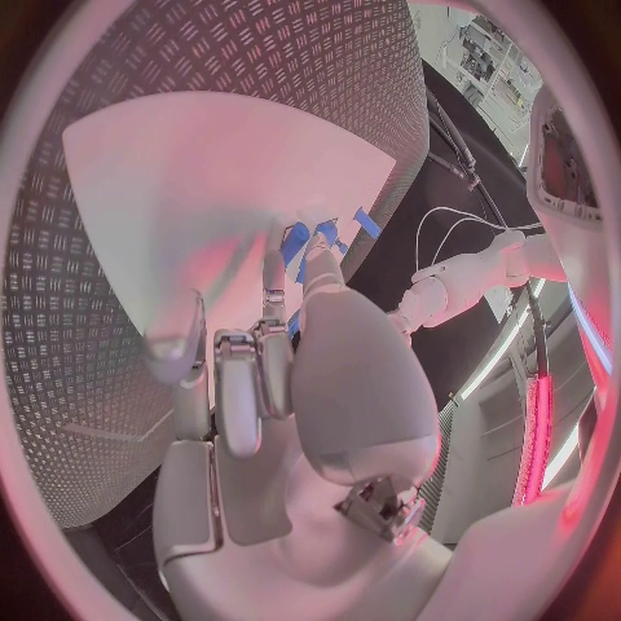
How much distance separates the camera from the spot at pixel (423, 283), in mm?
Depth: 341 mm.
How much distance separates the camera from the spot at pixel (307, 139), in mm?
Depth: 95 mm.
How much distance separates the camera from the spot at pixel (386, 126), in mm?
Depth: 150 mm.
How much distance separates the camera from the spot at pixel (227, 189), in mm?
Depth: 80 mm.
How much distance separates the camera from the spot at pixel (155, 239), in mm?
Depth: 63 mm.
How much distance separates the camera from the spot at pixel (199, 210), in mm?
Depth: 75 mm.
